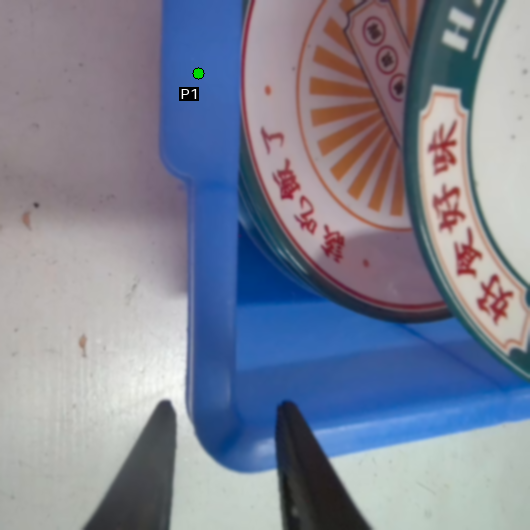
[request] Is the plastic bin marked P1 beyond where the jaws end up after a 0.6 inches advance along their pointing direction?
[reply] Yes
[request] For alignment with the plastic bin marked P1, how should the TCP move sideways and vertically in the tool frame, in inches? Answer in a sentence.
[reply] 0.2 inches left and 3.1 inches up should do it.
